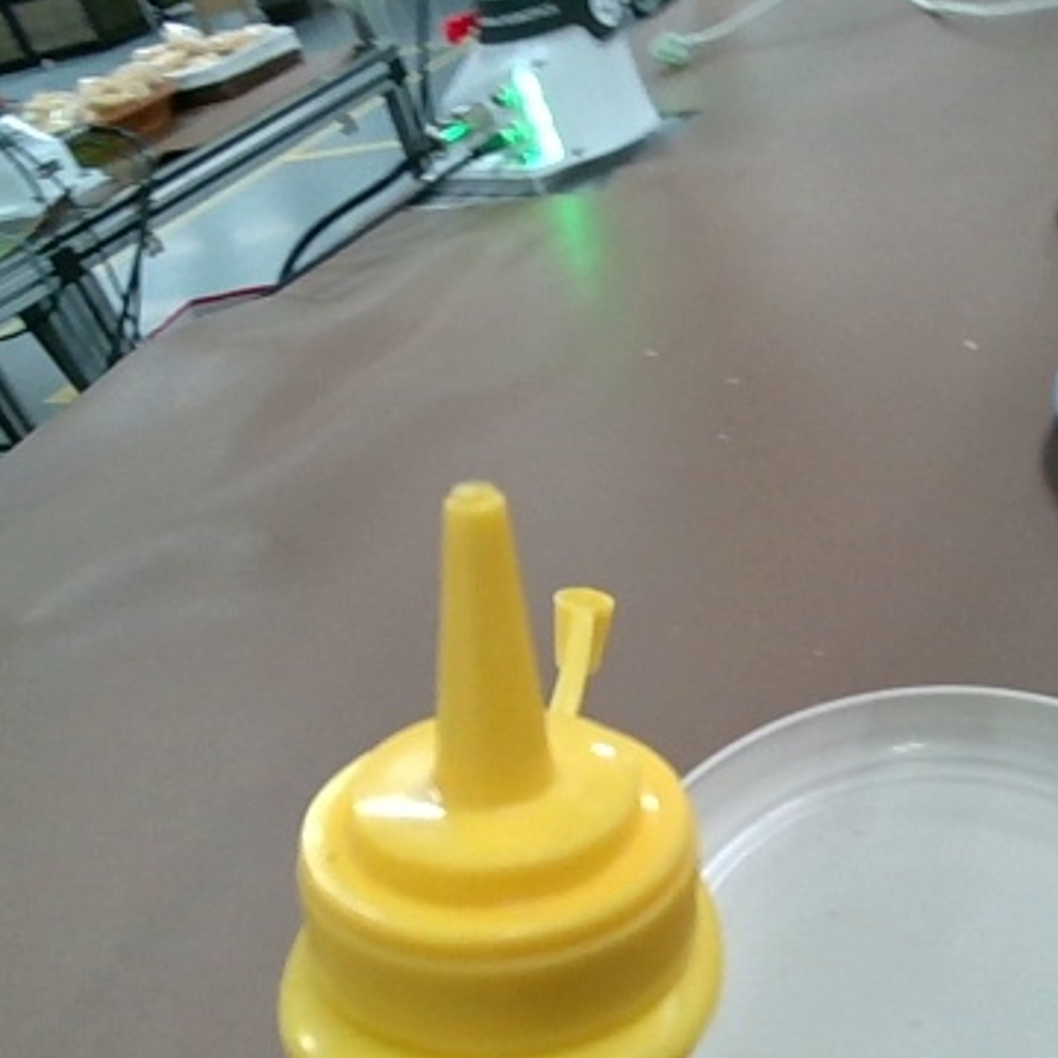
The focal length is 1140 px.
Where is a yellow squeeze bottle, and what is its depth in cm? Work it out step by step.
Location: (504, 974)
Opposite edges: (300, 853), (704, 1023)
Apparent size = sqrt((704 - 300)^2 + (1023 - 853)^2) = 438 px
True size ≈ 4.0 cm
Distance from the camera = focal length * true size / apparent size = 1140 * 4.0 / 438 = 10.4 cm
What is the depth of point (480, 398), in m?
0.71
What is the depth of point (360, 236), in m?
1.04
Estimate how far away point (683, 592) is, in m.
0.50
